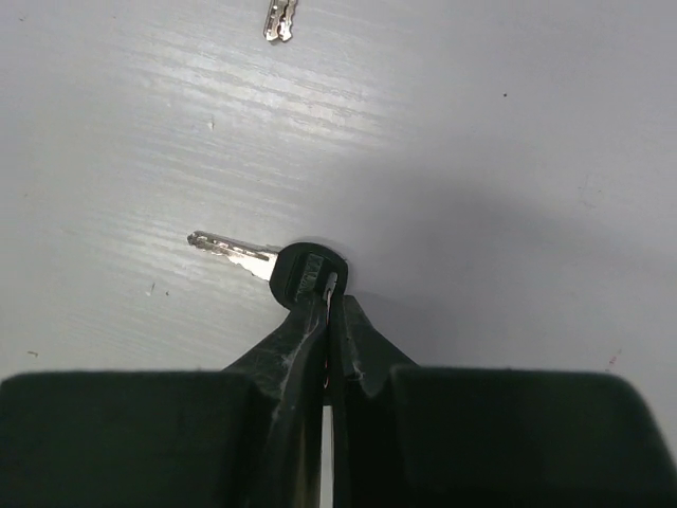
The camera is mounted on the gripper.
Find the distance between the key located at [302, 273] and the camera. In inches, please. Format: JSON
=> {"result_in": 6.1}
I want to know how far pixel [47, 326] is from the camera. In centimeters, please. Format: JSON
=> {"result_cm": 17.2}
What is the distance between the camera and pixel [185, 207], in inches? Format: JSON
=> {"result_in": 6.3}
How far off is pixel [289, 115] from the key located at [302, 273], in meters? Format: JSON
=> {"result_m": 0.059}
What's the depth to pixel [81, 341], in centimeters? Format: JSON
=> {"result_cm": 17.3}
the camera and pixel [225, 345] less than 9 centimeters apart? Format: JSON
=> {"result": false}
